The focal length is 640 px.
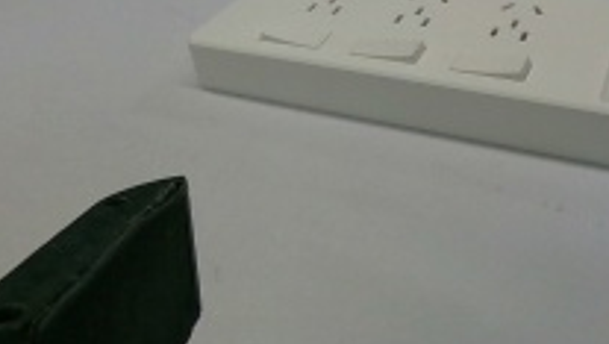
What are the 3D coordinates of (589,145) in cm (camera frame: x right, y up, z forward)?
(10.4, 1.0, 22.0)

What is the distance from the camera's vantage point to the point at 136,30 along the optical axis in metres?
0.365

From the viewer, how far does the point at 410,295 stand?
19.5 cm

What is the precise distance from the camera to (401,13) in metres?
0.285

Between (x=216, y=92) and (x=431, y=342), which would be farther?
(x=216, y=92)

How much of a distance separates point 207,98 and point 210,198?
6.8 cm

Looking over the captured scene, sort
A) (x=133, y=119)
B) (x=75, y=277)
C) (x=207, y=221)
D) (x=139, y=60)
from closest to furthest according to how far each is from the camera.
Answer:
(x=75, y=277)
(x=207, y=221)
(x=133, y=119)
(x=139, y=60)

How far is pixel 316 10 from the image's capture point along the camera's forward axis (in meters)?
0.298

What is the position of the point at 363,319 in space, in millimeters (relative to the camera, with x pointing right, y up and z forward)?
(18, -44, 192)

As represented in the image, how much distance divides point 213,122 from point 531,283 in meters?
0.155

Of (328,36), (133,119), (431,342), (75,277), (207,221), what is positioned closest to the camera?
(75,277)

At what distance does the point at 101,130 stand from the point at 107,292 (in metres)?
0.231

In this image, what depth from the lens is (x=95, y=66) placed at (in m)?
0.340

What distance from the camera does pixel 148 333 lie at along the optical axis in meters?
0.083

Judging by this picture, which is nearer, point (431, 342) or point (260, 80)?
point (431, 342)

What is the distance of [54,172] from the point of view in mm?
277

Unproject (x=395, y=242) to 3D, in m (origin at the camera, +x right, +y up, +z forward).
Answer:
(0.031, -0.024, 0.213)

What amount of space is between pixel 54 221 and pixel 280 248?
89 mm

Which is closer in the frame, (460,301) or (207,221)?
(460,301)

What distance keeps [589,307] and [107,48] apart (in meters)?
0.275

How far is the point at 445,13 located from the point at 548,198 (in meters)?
0.105

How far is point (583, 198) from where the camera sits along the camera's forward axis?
0.212 metres

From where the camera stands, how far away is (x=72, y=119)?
0.305 metres
